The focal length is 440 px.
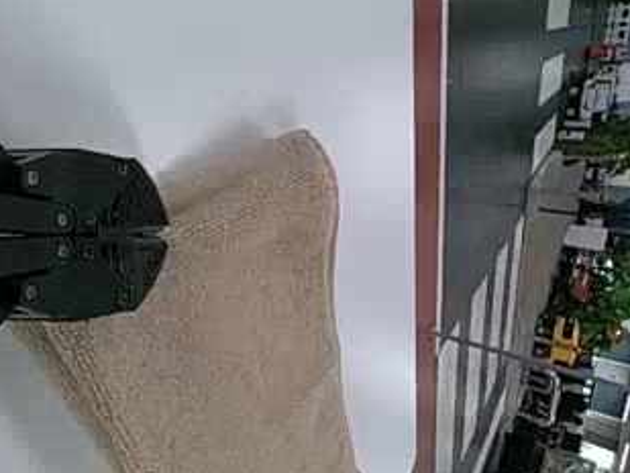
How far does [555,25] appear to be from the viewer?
604.7 centimetres

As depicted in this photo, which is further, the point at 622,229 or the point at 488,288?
the point at 622,229

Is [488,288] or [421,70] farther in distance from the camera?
[488,288]

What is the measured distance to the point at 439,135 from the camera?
2.92 meters

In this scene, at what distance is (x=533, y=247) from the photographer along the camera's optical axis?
280.58 inches

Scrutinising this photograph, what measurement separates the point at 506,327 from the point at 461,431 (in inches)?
76.12

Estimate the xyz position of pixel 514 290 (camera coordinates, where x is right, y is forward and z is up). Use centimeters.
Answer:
(291.5, 643.3, -79.0)

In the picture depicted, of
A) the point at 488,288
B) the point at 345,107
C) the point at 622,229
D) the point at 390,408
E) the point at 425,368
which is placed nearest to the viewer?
the point at 345,107

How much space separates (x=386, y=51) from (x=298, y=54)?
109mm

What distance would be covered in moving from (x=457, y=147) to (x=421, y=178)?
0.75m

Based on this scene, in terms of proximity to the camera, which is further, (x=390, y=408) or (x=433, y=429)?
(x=433, y=429)

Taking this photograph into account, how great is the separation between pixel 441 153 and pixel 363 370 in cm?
275.7

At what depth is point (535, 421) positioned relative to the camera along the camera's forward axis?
7.78 meters

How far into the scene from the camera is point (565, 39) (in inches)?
276.63

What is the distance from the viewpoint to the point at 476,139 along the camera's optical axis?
3697 millimetres

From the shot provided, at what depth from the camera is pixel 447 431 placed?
14.612 ft

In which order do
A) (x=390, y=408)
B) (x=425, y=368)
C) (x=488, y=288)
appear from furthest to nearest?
(x=488, y=288), (x=425, y=368), (x=390, y=408)

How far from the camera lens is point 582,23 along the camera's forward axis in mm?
8360

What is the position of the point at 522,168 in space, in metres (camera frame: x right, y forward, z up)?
(2.689, 5.691, 0.884)

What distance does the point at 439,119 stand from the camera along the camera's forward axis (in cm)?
286.8

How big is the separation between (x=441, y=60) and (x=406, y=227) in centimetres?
260.4

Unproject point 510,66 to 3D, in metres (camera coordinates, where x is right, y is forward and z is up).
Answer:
(1.937, 4.343, 1.687)

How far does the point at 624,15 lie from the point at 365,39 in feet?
48.28
